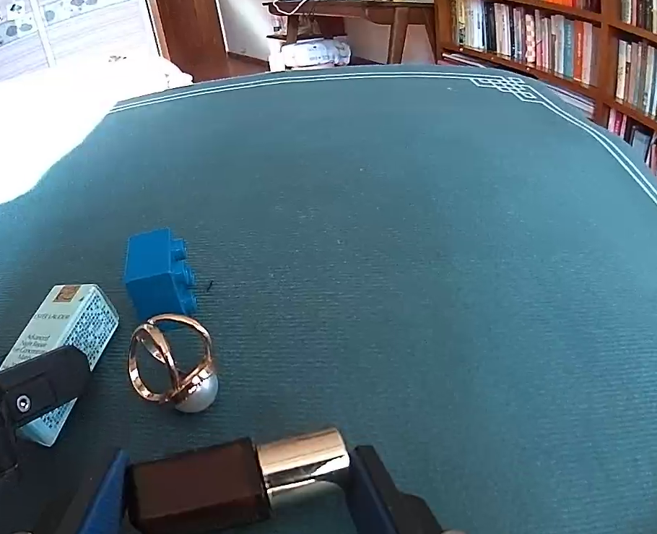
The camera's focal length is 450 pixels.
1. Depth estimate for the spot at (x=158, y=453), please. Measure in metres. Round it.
It's about 0.13 m away.
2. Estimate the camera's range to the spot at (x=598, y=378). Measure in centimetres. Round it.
About 15 cm from the camera.
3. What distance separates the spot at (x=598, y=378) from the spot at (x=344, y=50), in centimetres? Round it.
roughly 276 cm
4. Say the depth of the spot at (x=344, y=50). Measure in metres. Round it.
It's about 2.53 m away.
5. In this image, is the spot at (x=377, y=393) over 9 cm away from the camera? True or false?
True.
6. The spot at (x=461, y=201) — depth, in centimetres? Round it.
The camera is 24 cm from the spot at (x=461, y=201).
